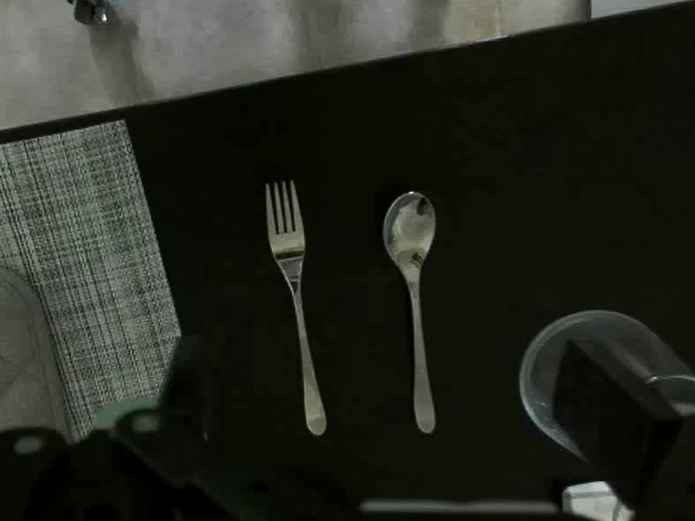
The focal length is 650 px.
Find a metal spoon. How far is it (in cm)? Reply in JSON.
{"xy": [409, 221], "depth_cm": 40.1}
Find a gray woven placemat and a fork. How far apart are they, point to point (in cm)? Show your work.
Gray woven placemat: at (27, 206), depth ≈ 39.9 cm
Fork: at (283, 210), depth ≈ 40.8 cm
Gap in the image plane ≈ 15.7 cm
Depth gap = 40.8 − 39.9 = 0.9 cm
Total distance = √(gap in the image plane² + depth gap²) = √(15.7² + 0.9²) = 15.7 cm
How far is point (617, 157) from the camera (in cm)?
40.8
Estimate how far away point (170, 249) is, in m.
0.42
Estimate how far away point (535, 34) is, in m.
0.38
